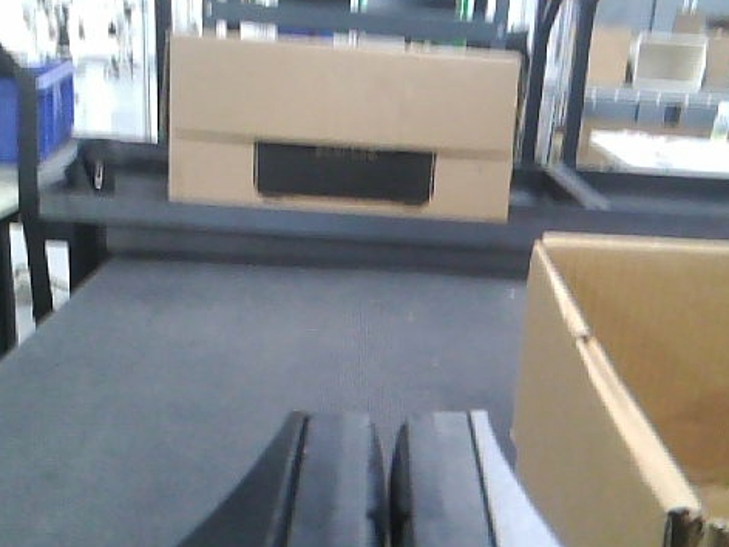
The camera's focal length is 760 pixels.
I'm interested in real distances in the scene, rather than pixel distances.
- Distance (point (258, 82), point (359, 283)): 29 cm
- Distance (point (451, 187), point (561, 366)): 67 cm
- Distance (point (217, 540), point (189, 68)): 97 cm
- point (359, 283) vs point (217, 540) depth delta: 93 cm
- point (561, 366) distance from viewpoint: 43 cm
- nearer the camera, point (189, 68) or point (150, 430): Point (150, 430)
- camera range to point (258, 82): 99 cm
